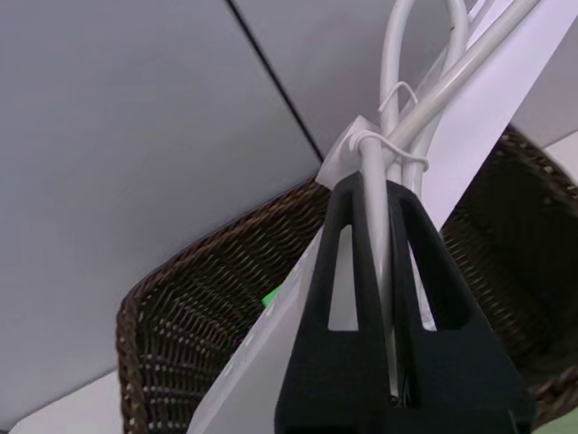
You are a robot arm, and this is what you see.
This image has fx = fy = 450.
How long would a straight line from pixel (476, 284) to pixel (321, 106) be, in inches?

The distance is about 6.9in.

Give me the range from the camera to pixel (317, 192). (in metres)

Roughly 0.316m from the viewpoint.

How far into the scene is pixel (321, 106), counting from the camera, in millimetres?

About 283mm.

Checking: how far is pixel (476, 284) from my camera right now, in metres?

0.327m from the camera.

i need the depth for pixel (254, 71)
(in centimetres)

About 25.5cm from the camera.

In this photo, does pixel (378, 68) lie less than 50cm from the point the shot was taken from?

yes

